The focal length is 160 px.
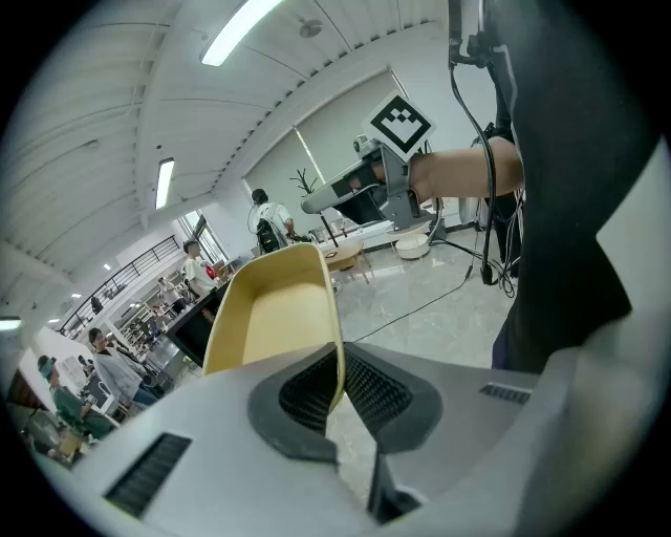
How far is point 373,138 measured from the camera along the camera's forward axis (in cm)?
17.2

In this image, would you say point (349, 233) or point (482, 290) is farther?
point (349, 233)

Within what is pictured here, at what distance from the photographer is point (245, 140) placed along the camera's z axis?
217.2 centimetres

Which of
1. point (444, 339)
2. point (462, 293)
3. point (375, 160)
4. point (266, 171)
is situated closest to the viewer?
point (375, 160)

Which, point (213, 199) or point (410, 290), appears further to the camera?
point (213, 199)

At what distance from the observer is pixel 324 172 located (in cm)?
244.6

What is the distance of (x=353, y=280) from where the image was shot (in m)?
2.242

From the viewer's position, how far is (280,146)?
2367mm

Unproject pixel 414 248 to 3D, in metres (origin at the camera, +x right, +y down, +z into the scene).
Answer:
(0.978, -0.238, 1.864)

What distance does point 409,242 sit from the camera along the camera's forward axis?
1.948 m

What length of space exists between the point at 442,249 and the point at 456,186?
2.055m

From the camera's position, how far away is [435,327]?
1.069m

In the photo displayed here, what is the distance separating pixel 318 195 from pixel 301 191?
9.706ft

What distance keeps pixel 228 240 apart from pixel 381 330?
15.357ft

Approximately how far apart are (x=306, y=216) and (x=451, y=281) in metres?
2.684

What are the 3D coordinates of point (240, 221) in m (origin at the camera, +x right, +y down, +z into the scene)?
(-2.393, -1.125, 3.504)

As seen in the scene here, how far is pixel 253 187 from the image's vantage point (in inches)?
118.51
